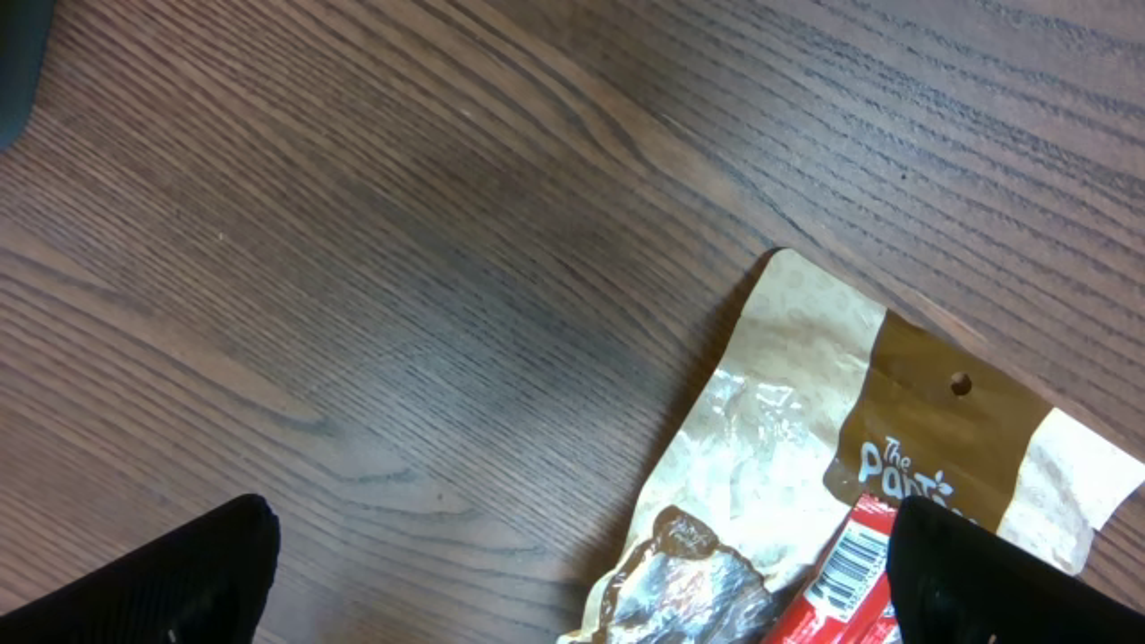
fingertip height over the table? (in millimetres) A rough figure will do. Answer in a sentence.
I'd estimate 115 mm.
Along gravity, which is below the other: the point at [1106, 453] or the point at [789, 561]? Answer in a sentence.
The point at [1106, 453] is lower.
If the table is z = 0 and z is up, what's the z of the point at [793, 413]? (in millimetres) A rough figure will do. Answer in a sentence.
It's 19 mm up.
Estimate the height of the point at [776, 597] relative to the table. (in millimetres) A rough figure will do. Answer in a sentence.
Its height is 29 mm.
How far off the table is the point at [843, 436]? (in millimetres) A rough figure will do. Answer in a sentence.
Its height is 22 mm.
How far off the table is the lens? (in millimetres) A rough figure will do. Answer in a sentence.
It's 194 mm up.
